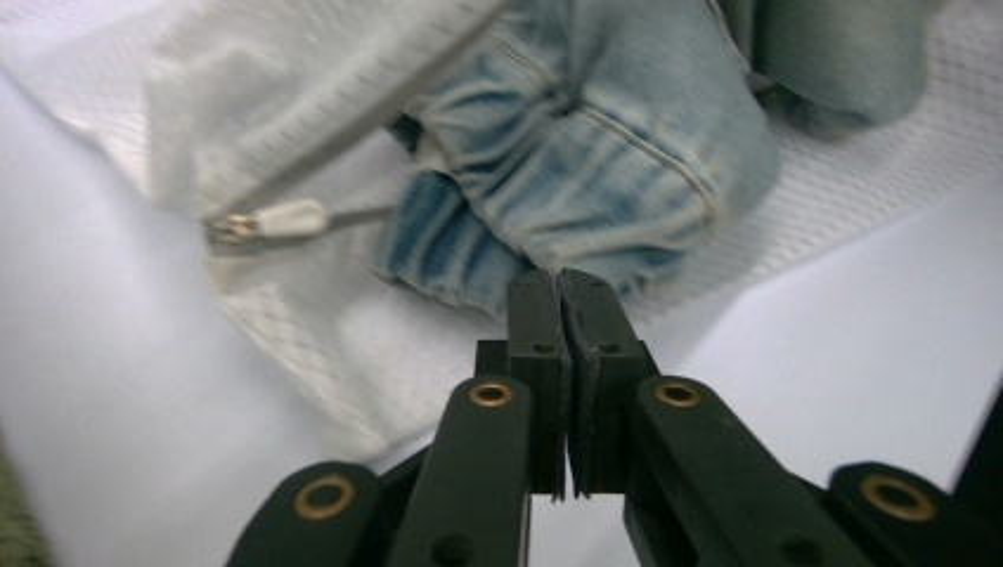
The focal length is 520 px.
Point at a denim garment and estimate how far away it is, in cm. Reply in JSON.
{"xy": [594, 121], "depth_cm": 14.2}
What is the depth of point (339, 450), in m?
0.155
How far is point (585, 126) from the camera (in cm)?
14.3
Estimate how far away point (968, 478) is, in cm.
14.6
